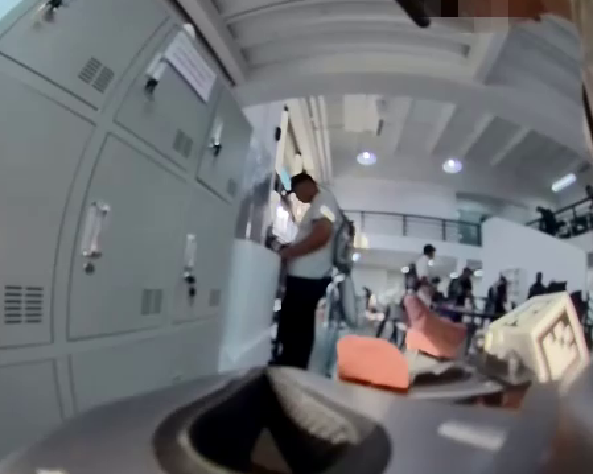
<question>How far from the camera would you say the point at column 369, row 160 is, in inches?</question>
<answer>Its depth is about 248.2 inches.</answer>
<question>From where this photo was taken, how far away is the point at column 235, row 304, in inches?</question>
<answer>Its depth is about 30.6 inches.</answer>
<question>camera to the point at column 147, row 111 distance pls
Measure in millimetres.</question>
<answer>It's about 368 millimetres away.</answer>
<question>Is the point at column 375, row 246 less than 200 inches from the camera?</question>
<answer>No</answer>
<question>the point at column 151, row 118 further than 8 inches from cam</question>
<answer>Yes</answer>
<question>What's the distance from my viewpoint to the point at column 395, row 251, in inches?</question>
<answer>The depth is 260.2 inches.</answer>
